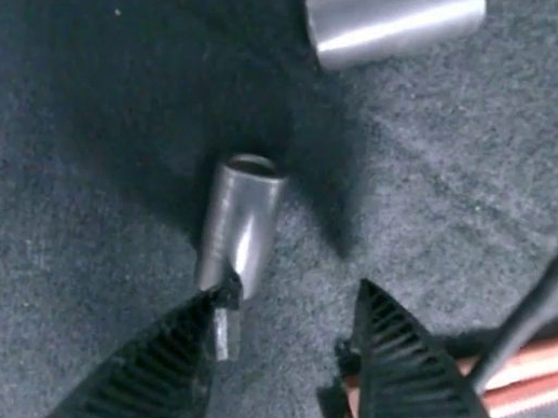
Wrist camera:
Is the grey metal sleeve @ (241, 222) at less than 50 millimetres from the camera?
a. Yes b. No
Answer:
b
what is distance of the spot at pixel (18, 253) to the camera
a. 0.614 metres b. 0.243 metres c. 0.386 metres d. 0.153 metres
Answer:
d
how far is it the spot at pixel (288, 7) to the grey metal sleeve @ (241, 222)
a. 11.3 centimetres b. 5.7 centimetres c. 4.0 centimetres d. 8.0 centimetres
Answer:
b
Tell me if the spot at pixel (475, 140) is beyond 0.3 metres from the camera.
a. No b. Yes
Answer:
a
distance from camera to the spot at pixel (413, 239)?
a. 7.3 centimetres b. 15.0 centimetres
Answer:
b
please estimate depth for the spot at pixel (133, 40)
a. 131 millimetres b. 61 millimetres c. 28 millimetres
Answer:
a
